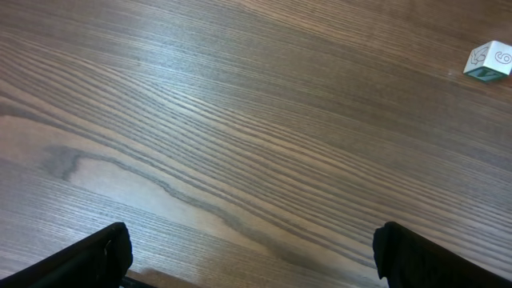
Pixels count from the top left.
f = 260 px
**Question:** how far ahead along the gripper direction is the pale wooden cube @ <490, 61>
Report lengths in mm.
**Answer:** approximately 219 millimeters

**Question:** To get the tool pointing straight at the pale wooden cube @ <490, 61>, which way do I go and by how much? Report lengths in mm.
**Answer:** right by 252 millimeters; up by 31 millimeters

